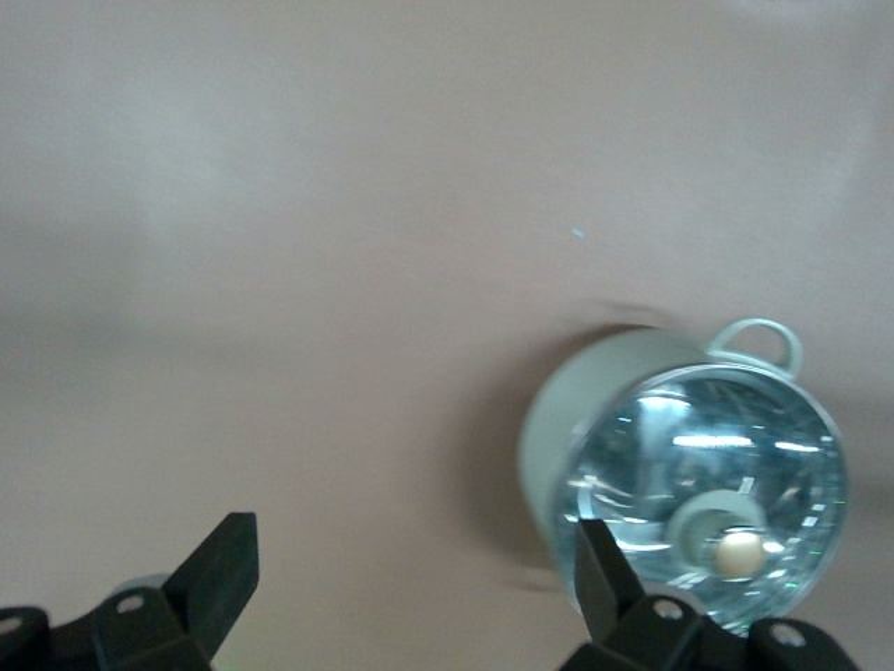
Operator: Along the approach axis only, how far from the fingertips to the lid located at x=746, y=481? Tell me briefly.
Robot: Approximately 262 mm.
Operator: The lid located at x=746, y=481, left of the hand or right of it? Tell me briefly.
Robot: It's right for the lid located at x=746, y=481.
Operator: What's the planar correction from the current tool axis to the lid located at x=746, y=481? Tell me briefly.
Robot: The gripper should go 246 mm right and 73 mm down.
